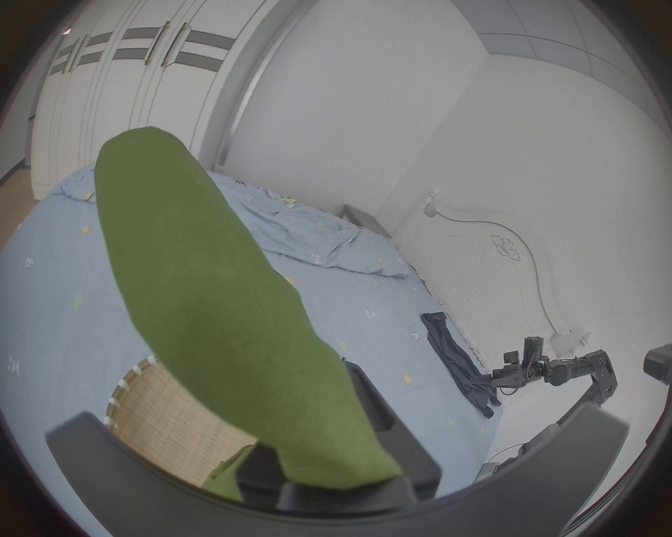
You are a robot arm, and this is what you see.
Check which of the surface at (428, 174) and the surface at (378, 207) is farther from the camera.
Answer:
the surface at (378, 207)
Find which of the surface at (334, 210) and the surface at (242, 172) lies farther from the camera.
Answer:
the surface at (334, 210)
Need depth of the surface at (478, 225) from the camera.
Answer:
0.98 meters
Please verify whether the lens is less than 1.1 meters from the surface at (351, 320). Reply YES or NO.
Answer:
YES
